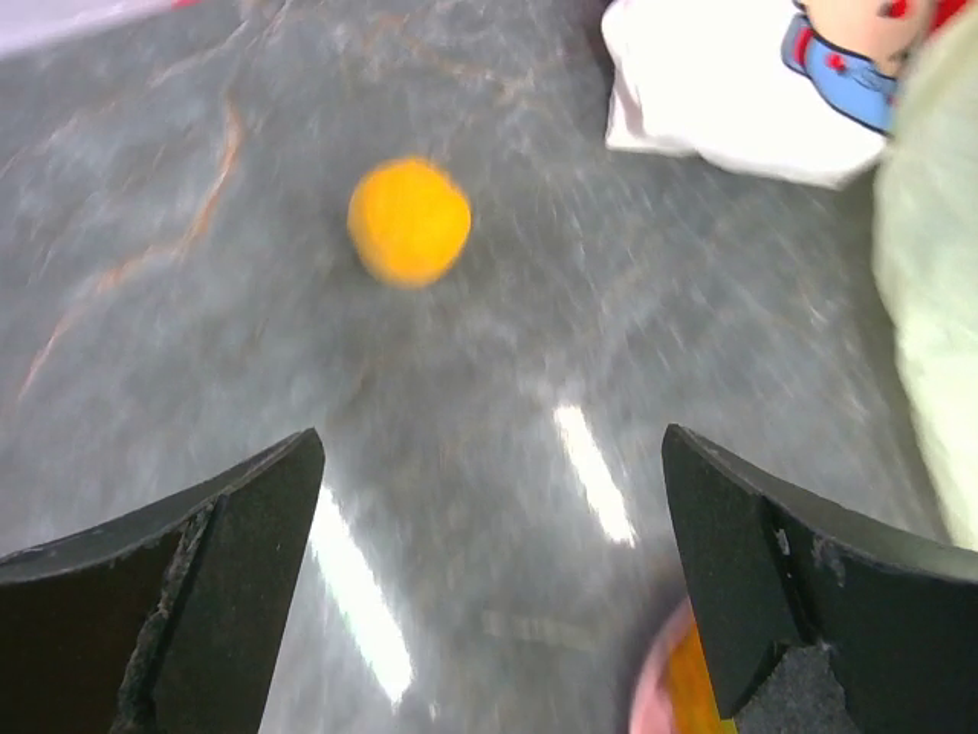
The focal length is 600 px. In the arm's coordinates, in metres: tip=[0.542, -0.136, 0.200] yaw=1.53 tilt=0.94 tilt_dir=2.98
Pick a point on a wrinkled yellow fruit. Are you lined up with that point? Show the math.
Wrinkled yellow fruit: pixel (408, 220)
Spot straight below the gripper: (439, 421)
Error right in the picture ≈ -0.019 m
Error up in the picture ≈ 0.095 m
Picture right, in the arm's axes = (cos(yaw), sin(yaw)) = (cos(1.53), sin(1.53)) = (0.041, 0.999)
Picture up, in the arm's axes = (-sin(yaw), cos(yaw)) = (-0.999, 0.041)
Move = error right · picture right + error up · picture up = -0.019 · (0.041, 0.999) + 0.095 · (-0.999, 0.041) = (-0.096, -0.015) m
Goal = tip + move = (0.542, -0.136) + (-0.096, -0.015) = (0.446, -0.151) m
Length of the move = √((-0.096)² + (-0.015)²) = 0.097 m
Lined up (within 0.02 m)? 0.097 ≥ 0.02, so no
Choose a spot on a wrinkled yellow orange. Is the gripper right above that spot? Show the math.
Wrinkled yellow orange: pixel (688, 676)
Spot straight below the gripper: (439, 421)
Error right in the picture ≈ 0.122 m
Error up in the picture ≈ -0.128 m
Picture right, in the arm's axes = (cos(yaw), sin(yaw)) = (cos(1.53), sin(1.53)) = (0.041, 0.999)
Picture up, in the arm's axes = (-sin(yaw), cos(yaw)) = (-0.999, 0.041)
Move = error right · picture right + error up · picture up = 0.122 · (0.041, 0.999) + (-0.128) · (-0.999, 0.041) = (0.133, 0.117) m
Goal = tip + move = (0.542, -0.136) + (0.133, 0.117) = (0.675, -0.019) m
Length of the move = √(0.133² + 0.117²) = 0.177 m
Lined up (within 0.02 m)? 0.177 ≥ 0.02, so no
